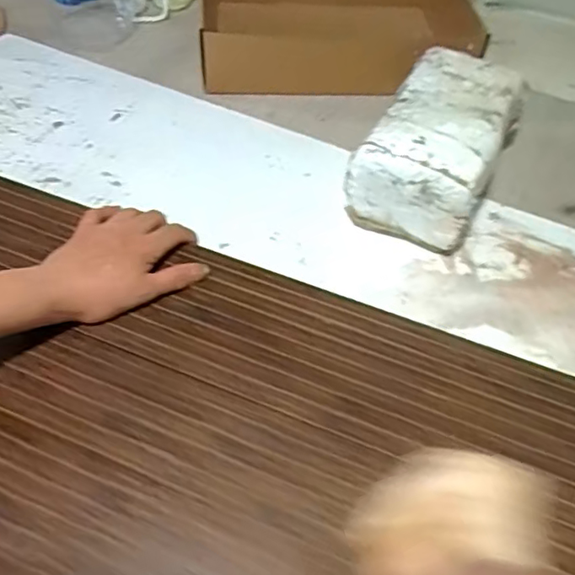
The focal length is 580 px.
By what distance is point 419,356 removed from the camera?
0.451 m

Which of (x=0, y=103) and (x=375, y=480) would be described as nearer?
(x=375, y=480)

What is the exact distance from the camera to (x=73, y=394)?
409 millimetres

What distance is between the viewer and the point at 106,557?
1.119 ft

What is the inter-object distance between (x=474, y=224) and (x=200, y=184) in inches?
12.06

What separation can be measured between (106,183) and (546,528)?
20.68 inches

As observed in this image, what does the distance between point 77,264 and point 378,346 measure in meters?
0.240

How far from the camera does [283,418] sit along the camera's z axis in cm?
40.6

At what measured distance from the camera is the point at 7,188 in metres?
0.548

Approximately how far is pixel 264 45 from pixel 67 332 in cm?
51.5

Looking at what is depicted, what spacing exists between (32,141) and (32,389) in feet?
1.235

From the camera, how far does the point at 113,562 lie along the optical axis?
34.0cm

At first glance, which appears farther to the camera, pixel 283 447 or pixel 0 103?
pixel 0 103

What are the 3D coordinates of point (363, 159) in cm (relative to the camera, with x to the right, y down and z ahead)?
(7.1, -11.9, 53.8)

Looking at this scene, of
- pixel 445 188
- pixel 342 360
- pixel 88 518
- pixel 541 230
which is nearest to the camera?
pixel 88 518

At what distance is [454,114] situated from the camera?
55.9 cm

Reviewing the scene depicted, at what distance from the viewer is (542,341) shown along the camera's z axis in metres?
0.531

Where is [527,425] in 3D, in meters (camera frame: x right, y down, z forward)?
(0.174, 0.100, 0.419)

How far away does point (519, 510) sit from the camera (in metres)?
0.376

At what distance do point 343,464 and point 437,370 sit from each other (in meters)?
0.110

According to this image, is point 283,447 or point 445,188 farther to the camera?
point 445,188

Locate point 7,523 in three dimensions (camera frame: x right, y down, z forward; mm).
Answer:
(-169, 142, 348)

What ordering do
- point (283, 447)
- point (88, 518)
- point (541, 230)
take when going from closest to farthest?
point (88, 518) < point (283, 447) < point (541, 230)
